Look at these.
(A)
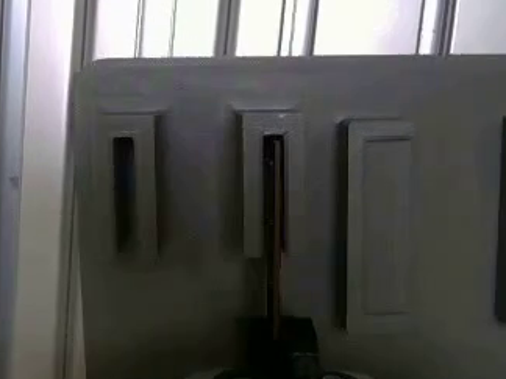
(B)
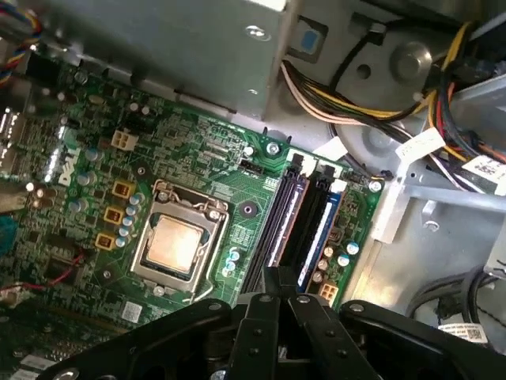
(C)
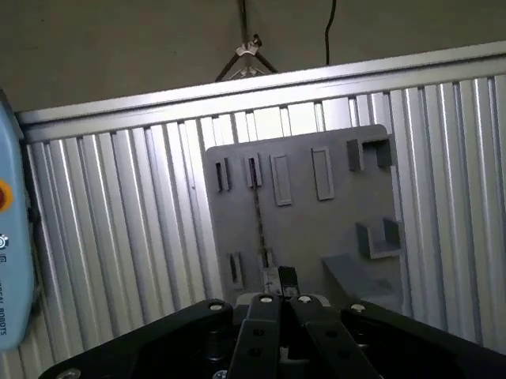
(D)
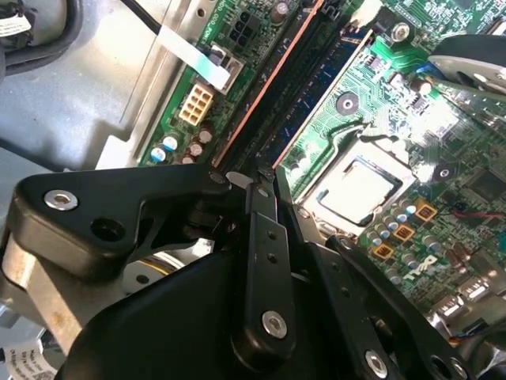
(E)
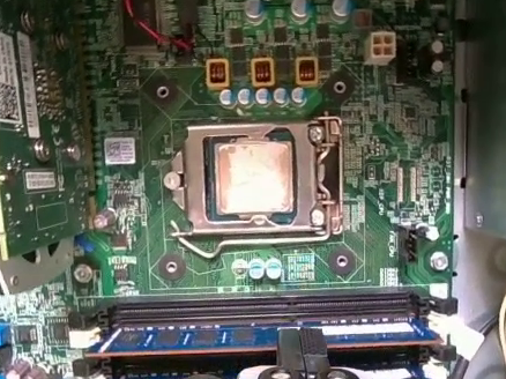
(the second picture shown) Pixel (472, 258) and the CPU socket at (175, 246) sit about 21.6 cm from each other.
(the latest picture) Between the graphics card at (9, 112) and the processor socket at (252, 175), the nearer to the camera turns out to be the graphics card.
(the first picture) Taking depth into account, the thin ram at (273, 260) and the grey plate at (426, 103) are 6.0 cm apart.
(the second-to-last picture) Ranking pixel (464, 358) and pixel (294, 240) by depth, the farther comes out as pixel (464, 358).
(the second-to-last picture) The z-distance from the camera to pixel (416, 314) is 9.3 cm.
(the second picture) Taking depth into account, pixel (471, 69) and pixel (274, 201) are 12.3 cm apart.
